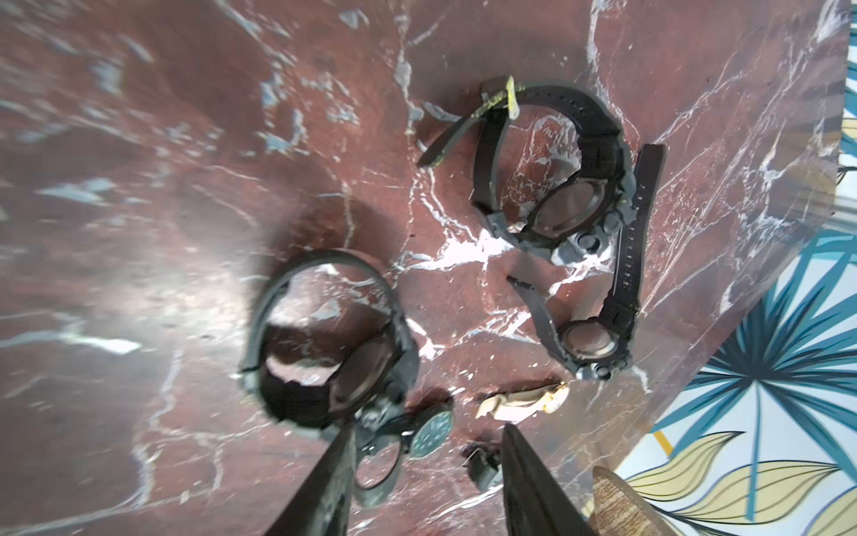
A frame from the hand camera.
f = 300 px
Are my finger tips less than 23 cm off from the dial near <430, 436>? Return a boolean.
True

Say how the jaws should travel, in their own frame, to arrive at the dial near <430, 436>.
0.2 cm right, then 11.1 cm down, then 7.9 cm forward

